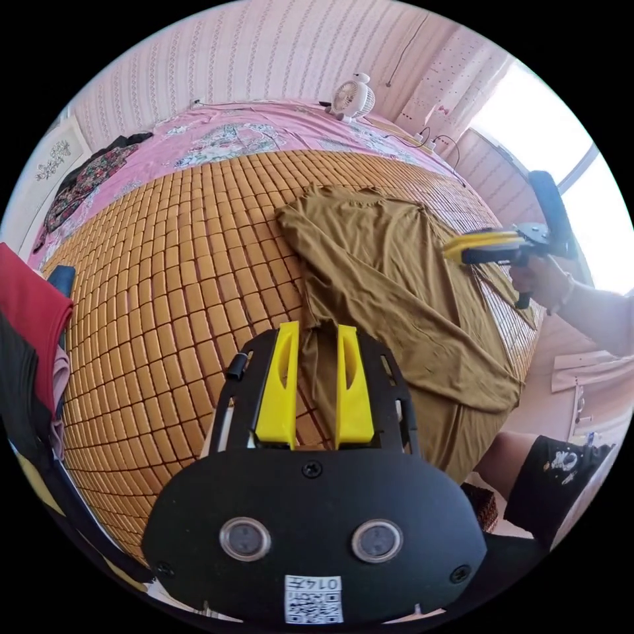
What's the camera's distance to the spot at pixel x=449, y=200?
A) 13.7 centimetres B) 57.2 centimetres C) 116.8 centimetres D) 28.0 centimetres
B) 57.2 centimetres

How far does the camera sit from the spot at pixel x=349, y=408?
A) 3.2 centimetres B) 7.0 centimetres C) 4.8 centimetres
B) 7.0 centimetres

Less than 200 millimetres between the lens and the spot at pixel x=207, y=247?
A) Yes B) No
B) No

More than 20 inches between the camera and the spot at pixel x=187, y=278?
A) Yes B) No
B) No

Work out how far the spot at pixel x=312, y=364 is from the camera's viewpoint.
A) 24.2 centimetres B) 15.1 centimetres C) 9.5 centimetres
A) 24.2 centimetres

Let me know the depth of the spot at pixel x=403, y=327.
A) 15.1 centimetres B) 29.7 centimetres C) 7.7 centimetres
B) 29.7 centimetres

